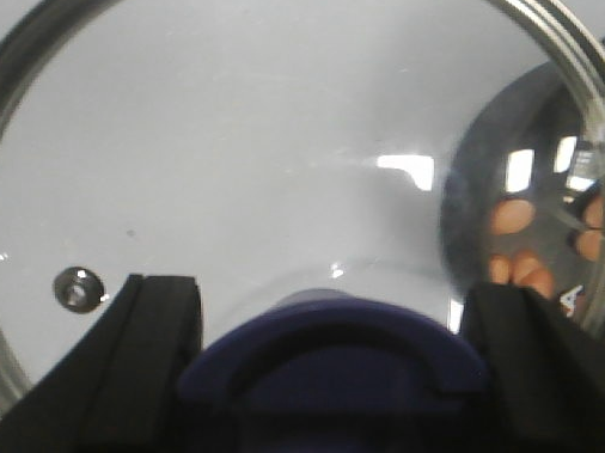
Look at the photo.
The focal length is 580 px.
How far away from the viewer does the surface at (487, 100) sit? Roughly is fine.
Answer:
roughly 30 cm
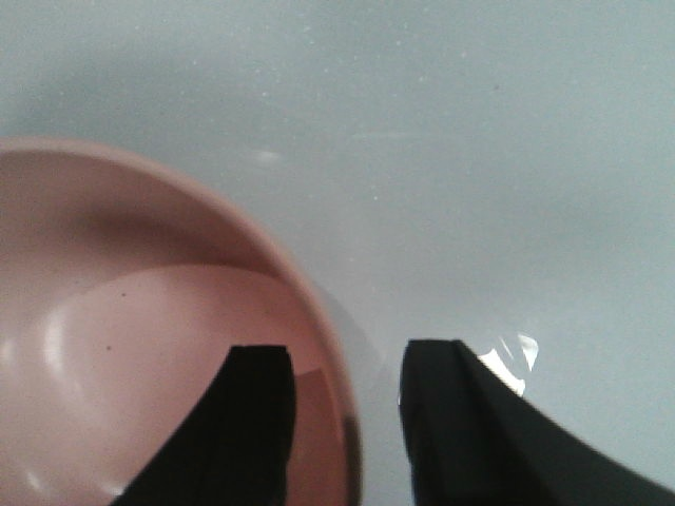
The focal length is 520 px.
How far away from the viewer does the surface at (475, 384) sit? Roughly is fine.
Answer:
roughly 9 cm
